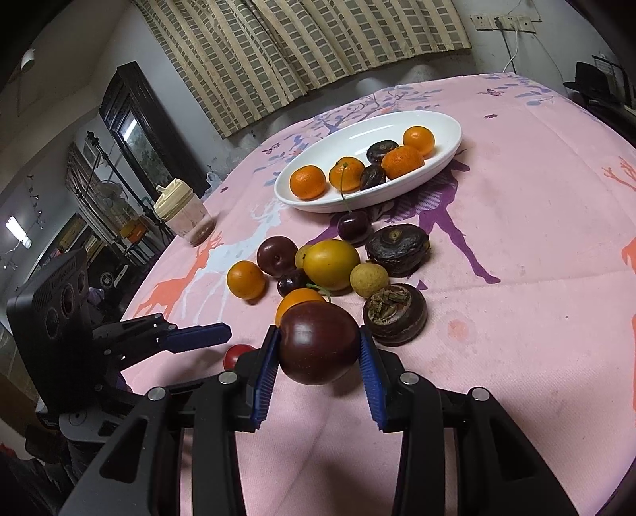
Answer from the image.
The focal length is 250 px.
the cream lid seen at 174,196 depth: 14.3 in.
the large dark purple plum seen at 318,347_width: 1.4 in.
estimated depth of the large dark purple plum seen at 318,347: 3.9 in.
